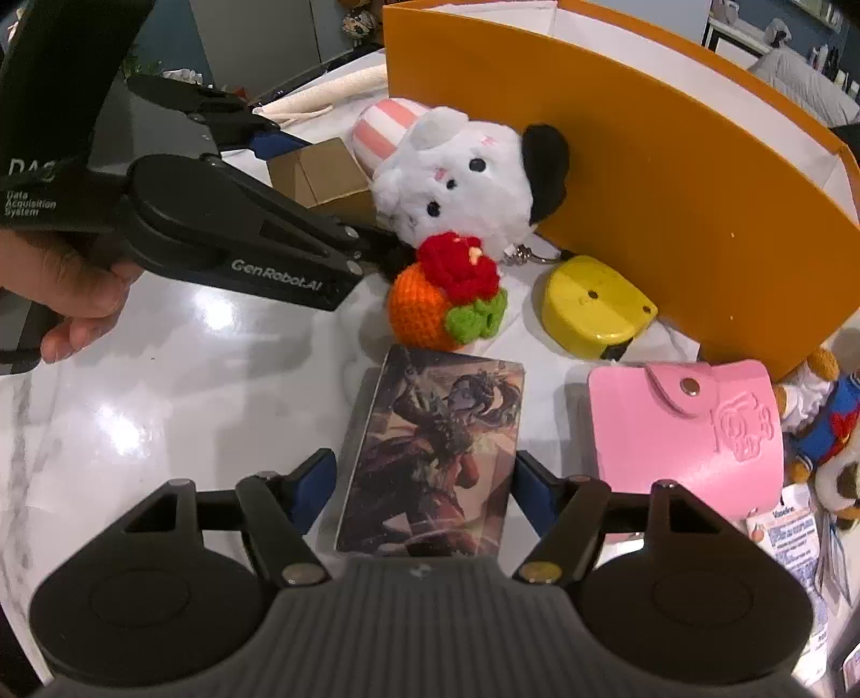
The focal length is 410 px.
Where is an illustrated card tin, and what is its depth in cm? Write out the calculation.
Pixel: (435, 451)
Endpoints: (358, 446), (512, 470)
Apparent size = √((512 - 358)² + (470 - 446)²) = 156 px
Real size ≈ 5.1 cm
Depth = focal length × real size / apparent size = 410 × 5.1 / 156 = 13.4 cm
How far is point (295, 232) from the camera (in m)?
0.123
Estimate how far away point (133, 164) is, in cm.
8.6
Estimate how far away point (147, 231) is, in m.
0.084
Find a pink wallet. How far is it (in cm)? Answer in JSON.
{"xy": [693, 424], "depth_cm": 14.3}
